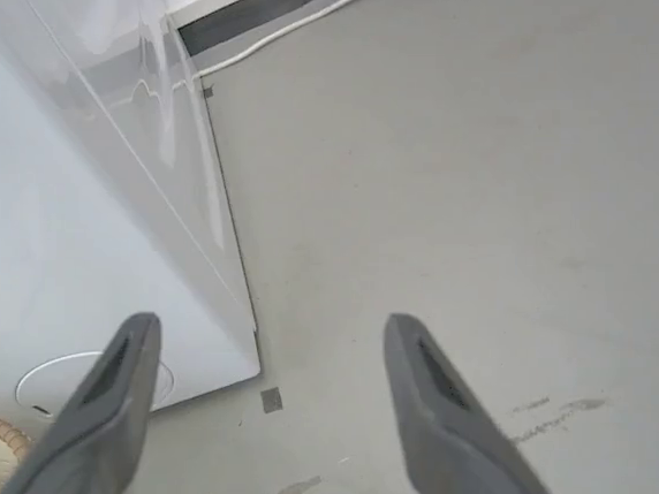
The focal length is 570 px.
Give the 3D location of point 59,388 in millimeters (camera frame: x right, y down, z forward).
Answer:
(-196, 102, 378)

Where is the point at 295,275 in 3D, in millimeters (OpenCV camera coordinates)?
(-34, 27, 537)

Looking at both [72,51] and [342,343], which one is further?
[342,343]

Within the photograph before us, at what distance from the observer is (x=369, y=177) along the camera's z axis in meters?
0.59

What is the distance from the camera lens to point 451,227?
1.737ft

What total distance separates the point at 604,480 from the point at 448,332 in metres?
0.15

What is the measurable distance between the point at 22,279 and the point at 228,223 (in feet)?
0.89

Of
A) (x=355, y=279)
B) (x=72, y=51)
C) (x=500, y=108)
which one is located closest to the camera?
(x=72, y=51)

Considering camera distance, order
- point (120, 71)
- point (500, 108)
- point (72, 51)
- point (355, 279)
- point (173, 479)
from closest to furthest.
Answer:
point (72, 51) → point (120, 71) → point (173, 479) → point (355, 279) → point (500, 108)

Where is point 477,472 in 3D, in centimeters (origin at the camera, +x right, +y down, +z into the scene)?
(2.0, 3.1, 7.7)

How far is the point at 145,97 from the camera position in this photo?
40.3 cm

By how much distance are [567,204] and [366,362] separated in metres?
0.22

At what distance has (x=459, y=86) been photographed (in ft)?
2.07

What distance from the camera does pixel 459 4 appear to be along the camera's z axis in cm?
71.3

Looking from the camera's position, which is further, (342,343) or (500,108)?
(500,108)

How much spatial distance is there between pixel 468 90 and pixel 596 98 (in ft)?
0.39

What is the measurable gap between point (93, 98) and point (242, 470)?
0.30 meters

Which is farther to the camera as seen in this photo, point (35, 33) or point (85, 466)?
point (35, 33)

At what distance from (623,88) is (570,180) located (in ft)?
0.39

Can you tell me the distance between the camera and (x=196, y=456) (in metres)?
0.45

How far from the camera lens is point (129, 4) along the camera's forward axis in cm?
48.4

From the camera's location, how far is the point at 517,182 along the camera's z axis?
542 millimetres

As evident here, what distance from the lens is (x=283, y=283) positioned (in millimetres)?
535
